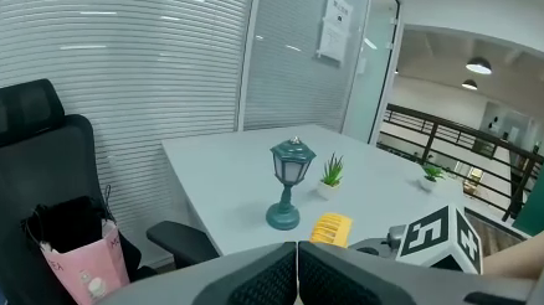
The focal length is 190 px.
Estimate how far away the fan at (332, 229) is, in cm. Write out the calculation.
Physical size ≈ 3.9 cm
Endpoints: (314, 226), (350, 232)
Apparent size = √((350 − 314)² + (232 − 226)²) = 36 px
Depth = focal length × physical size / apparent size = 190 × 3.9 / 36 = 20.6 cm
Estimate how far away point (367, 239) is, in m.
0.251
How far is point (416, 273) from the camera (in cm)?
5.8
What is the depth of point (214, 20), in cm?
66.6
